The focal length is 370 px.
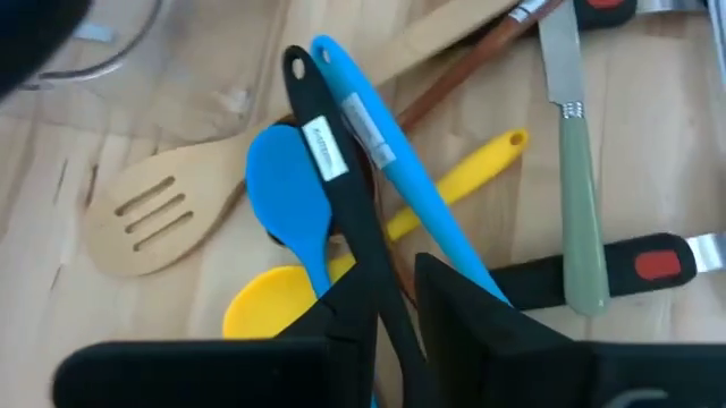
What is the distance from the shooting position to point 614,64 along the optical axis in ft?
0.714

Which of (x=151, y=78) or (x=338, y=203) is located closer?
(x=338, y=203)

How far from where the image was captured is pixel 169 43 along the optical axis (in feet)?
0.770

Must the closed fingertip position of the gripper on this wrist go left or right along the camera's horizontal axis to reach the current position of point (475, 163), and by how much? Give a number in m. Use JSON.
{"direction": "right", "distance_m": 0.051}

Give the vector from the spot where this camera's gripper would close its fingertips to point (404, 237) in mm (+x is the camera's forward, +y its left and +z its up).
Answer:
(99, -12, 2)

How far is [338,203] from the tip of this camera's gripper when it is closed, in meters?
0.072

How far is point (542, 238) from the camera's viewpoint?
206 mm

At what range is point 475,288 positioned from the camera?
81 mm

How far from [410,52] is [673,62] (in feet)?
0.521

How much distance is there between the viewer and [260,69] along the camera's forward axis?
9.02 inches

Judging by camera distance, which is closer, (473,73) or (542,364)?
(542,364)

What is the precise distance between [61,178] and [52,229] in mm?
32

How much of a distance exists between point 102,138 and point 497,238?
24.8 cm

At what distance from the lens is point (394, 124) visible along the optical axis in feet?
0.593

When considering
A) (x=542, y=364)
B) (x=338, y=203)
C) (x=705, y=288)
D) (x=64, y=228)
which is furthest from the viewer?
(x=64, y=228)

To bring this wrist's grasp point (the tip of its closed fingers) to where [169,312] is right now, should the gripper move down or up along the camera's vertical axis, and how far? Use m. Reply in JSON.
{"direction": "down", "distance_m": 0.042}

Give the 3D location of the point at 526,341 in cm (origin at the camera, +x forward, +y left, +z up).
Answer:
(5.8, -2.6, -2.1)

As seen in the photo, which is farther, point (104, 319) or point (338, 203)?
point (104, 319)

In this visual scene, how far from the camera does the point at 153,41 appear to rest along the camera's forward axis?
23.5cm

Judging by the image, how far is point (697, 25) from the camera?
21.8 cm

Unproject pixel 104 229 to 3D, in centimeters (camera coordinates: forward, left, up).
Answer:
(21.8, 15.6, -1.3)

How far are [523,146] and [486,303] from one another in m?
0.157

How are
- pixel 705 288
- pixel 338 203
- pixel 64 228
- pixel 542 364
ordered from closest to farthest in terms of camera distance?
pixel 542 364 < pixel 338 203 < pixel 705 288 < pixel 64 228

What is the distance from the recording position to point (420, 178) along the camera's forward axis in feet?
0.599

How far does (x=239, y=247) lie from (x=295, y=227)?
47 mm

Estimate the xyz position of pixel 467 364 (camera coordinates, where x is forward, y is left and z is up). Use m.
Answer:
(0.066, -0.018, -0.028)

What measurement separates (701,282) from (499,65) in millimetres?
164
